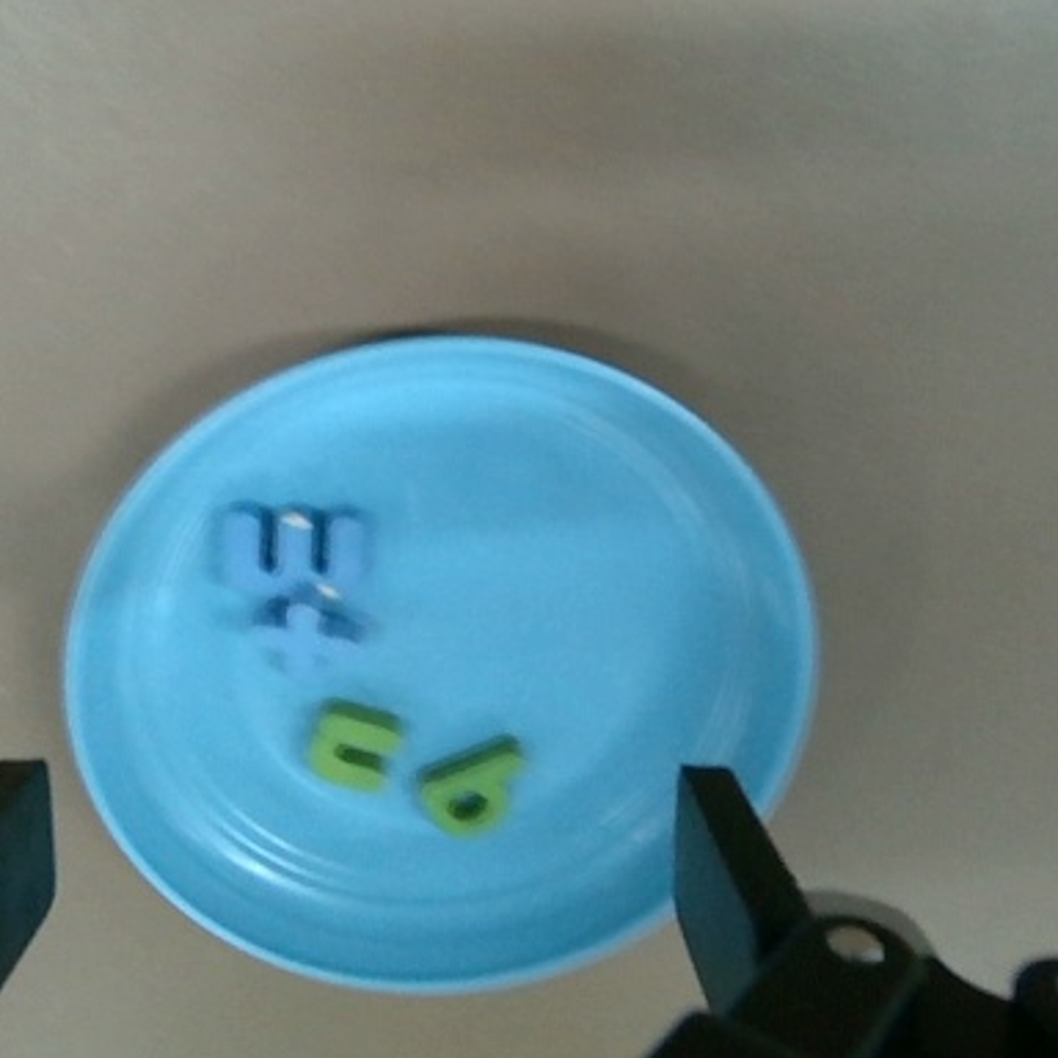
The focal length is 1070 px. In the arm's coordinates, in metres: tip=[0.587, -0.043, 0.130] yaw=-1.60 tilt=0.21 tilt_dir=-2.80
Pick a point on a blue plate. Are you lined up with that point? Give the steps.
Blue plate: pixel (417, 618)
Going straight down, the gripper lands at: (352, 519)
Offset right in the picture: about 0.017 m
Offset up in the picture: about -0.033 m
Picture right, in the arm's axes = (cos(yaw), sin(yaw)) = (cos(-1.60), sin(-1.60)) = (-0.029, -1.000)
Picture up, in the arm's axes = (-sin(yaw), cos(yaw)) = (1.000, -0.029)
Move = offset right * picture right + offset up * picture up = 0.017 * (-0.029, -1.000) + (-0.033) * (1.000, -0.029) = (-0.033, -0.016) m
Target = tip + move = (0.587, -0.043) + (-0.033, -0.016) = (0.554, -0.059) m
Distance to move = sqrt((-0.033)^2 + (-0.016)^2) = 0.037 m
Lined up (within 0.02 m)? 0.037 >= 0.02, so no
